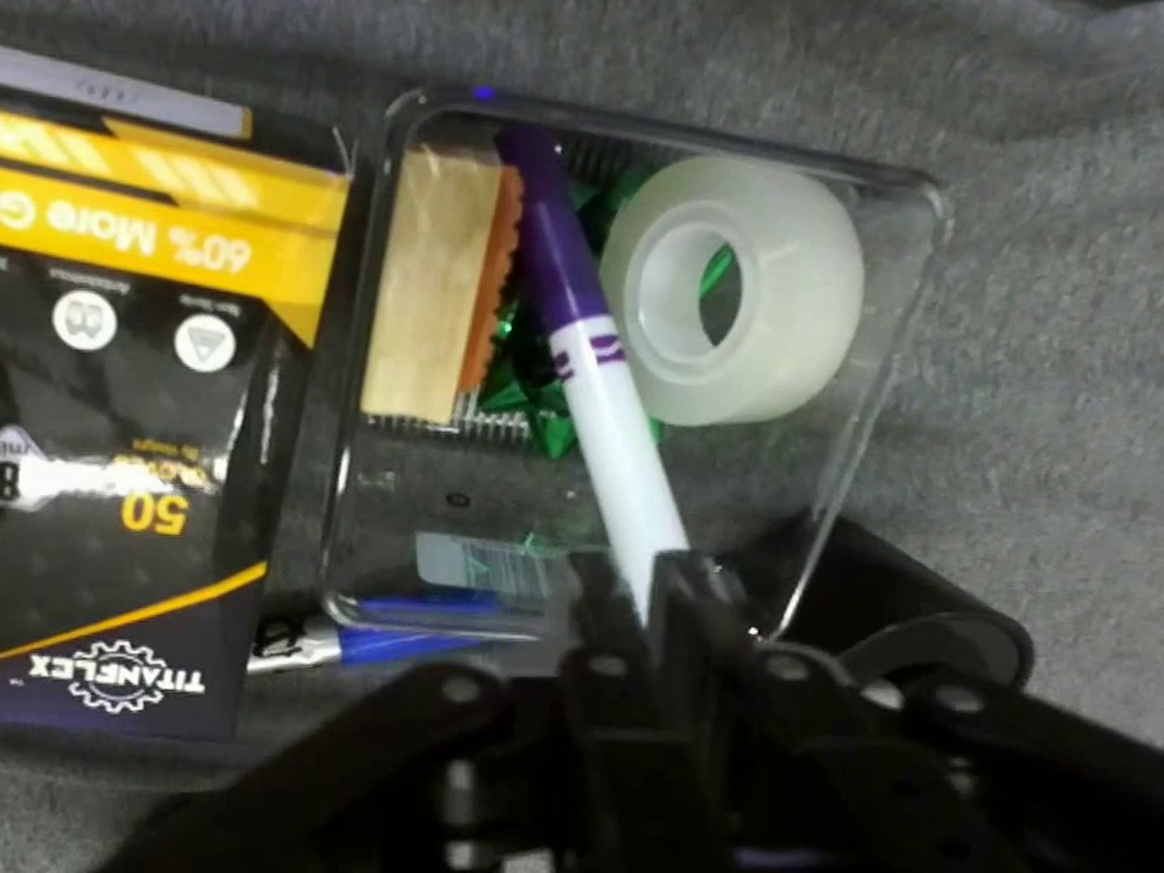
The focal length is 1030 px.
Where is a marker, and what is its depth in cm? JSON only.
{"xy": [634, 495], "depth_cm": 20.8}
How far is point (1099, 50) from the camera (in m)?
0.245
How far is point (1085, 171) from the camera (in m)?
0.261
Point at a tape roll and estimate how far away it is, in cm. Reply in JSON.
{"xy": [722, 202], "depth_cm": 20.3}
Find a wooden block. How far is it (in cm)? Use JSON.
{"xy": [446, 202], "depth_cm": 19.1}
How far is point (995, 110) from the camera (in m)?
0.250
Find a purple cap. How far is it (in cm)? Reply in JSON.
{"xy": [558, 265], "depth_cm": 21.5}
